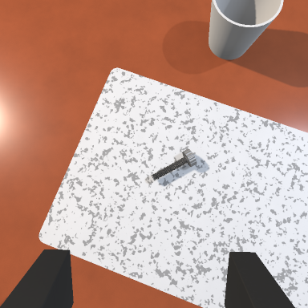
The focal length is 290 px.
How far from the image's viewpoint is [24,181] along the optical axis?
15.56 inches

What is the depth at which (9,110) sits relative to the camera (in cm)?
41.7

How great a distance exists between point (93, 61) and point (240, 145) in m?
0.251

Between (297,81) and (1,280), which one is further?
(297,81)

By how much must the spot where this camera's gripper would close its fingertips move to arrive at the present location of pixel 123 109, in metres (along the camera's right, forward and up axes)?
(-0.042, 0.314, 0.110)

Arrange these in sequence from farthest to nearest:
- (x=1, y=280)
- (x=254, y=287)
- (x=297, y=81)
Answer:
(x=297, y=81), (x=1, y=280), (x=254, y=287)

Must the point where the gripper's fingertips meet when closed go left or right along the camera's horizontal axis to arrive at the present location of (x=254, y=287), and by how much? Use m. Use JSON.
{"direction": "right", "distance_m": 0.031}

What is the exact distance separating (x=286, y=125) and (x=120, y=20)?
0.298 metres

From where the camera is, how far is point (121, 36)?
1.452 ft

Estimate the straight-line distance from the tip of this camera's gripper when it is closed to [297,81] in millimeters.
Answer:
418

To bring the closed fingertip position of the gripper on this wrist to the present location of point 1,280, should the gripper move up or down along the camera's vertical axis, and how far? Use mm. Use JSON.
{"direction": "down", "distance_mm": 119}

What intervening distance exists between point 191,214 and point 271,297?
12.17 inches

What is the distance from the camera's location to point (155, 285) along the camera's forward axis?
36.7cm

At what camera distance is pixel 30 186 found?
39.4 cm

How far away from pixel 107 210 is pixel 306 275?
0.892 feet

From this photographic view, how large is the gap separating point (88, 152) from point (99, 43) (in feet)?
0.566

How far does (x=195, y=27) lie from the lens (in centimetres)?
44.6

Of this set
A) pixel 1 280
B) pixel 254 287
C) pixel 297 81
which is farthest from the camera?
pixel 297 81

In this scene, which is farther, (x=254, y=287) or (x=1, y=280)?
(x=1, y=280)

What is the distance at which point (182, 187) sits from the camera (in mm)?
393

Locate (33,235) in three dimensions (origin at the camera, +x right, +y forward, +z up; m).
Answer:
(-0.160, 0.380, -0.108)

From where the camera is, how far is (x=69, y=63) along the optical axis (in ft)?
1.420

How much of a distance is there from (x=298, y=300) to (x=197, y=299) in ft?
0.423

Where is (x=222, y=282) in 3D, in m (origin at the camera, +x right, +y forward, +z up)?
(0.088, 0.368, -0.165)

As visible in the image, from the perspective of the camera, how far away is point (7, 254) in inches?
14.75

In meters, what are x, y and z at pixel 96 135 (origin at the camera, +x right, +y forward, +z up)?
(-0.082, 0.409, 0.027)
